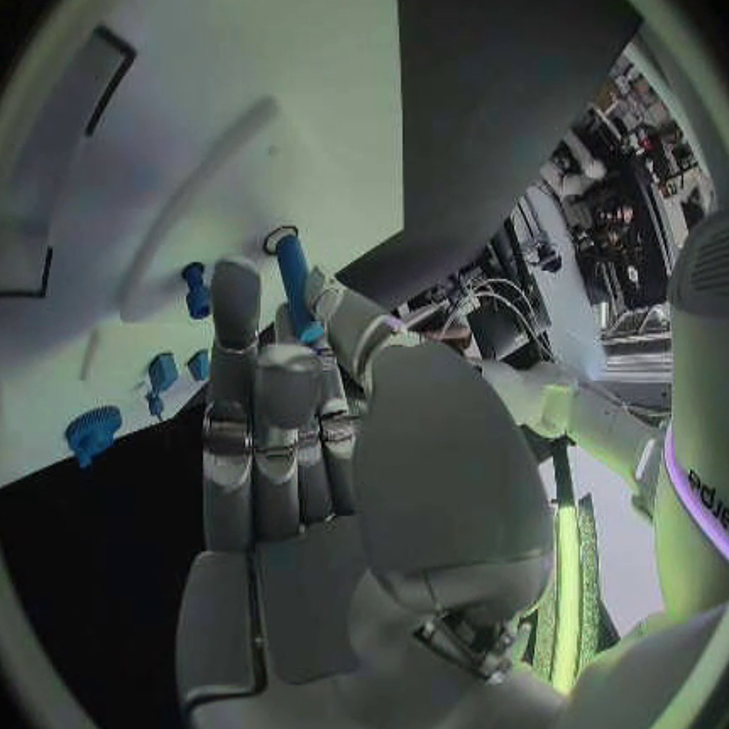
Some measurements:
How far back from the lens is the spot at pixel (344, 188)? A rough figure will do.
120 mm.
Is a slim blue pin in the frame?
Yep.
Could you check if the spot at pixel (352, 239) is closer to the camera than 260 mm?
Yep.
